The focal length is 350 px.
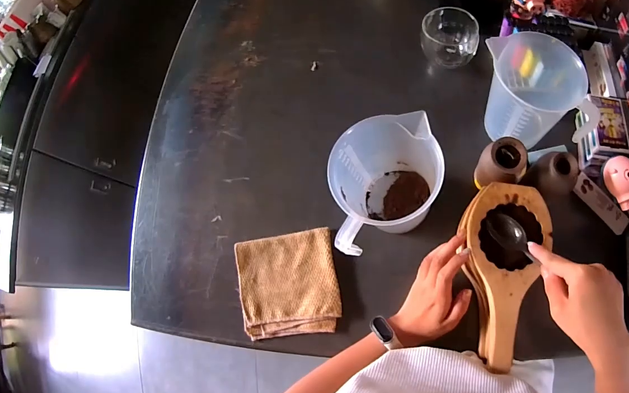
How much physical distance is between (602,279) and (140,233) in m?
0.72

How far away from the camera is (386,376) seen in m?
0.32

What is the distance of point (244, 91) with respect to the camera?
2.006 ft

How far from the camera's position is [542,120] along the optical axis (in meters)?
0.42

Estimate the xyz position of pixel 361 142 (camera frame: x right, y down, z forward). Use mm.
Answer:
(50, -60, 380)

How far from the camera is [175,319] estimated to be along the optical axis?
0.56 meters

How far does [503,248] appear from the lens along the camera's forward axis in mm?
333

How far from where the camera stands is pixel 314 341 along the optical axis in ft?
1.54

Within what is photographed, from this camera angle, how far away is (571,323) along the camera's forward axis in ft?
0.75

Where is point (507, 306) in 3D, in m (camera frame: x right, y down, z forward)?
(0.205, 0.118, 0.316)

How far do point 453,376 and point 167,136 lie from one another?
0.65 meters

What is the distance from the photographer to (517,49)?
43.2 centimetres

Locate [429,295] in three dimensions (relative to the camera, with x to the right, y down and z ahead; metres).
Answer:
(0.131, 0.115, 0.372)

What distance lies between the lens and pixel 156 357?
1578 mm

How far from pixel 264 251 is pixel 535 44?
1.622 ft

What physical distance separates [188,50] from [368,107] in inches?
18.38
